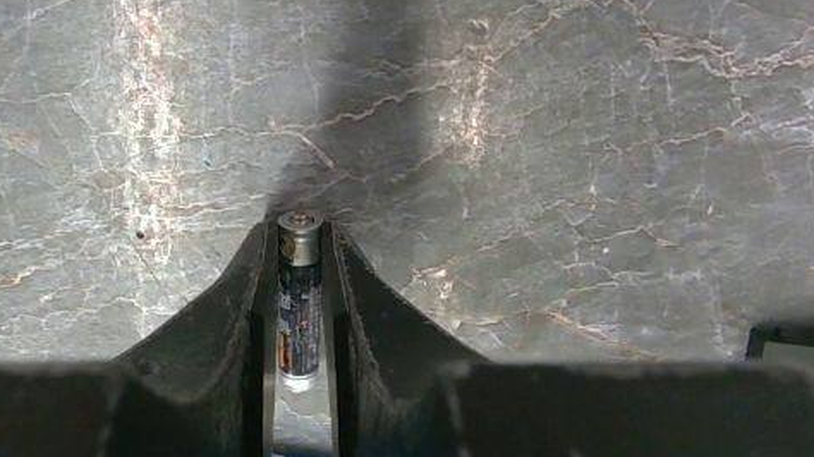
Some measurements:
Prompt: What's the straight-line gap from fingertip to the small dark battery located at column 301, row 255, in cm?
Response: 0.4 cm

